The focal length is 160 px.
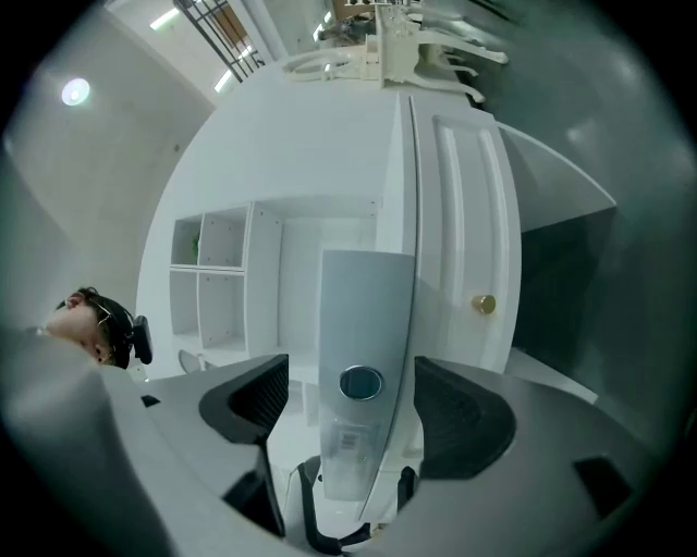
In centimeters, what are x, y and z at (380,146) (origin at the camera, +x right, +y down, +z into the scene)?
(15.7, -66.4, 68.7)

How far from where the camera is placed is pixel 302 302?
31.64 inches

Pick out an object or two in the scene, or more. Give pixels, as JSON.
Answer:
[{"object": "small brass knob", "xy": [485, 306]}]

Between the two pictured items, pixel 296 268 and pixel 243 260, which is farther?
pixel 296 268

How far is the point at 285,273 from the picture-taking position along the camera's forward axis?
813 millimetres

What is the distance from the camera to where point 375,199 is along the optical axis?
546mm

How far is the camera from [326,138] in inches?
28.32

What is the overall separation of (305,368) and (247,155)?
1240 millimetres

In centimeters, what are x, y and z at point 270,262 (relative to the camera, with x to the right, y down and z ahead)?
(-37.0, -7.5, 72.9)

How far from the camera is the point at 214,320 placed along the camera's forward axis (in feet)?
2.309

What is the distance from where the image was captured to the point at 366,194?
0.517 meters

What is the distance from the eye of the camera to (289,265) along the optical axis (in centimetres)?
80.9

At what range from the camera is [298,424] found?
56.9 centimetres

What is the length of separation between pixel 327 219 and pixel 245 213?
38.5 centimetres

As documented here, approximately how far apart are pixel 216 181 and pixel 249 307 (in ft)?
3.031

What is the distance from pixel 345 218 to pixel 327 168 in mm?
275

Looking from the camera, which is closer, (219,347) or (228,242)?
(219,347)

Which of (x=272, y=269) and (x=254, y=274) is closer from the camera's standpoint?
(x=254, y=274)
